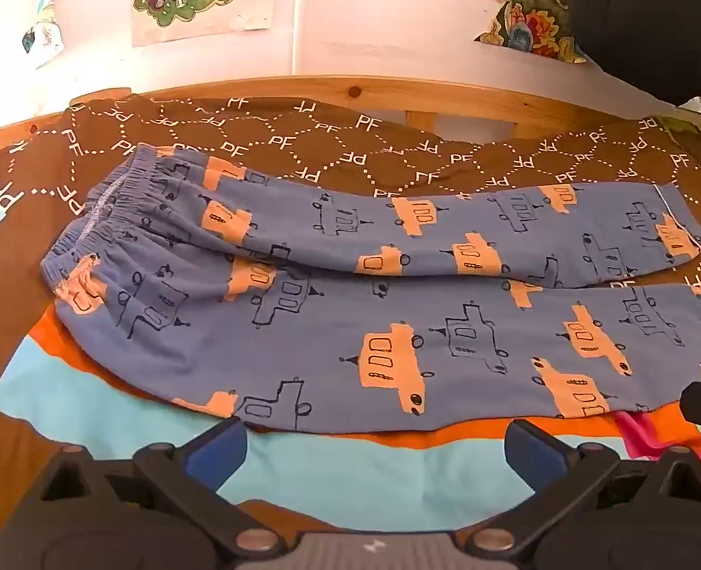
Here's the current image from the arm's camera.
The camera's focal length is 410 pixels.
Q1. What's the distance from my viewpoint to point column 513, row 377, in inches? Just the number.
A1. 10.0

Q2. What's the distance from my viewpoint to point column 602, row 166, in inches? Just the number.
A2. 19.0

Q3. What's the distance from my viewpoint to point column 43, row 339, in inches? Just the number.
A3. 7.9

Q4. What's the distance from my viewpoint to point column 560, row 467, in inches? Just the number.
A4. 3.3

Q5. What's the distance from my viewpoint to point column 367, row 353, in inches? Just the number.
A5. 10.9

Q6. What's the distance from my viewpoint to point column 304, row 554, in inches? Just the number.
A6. 2.1

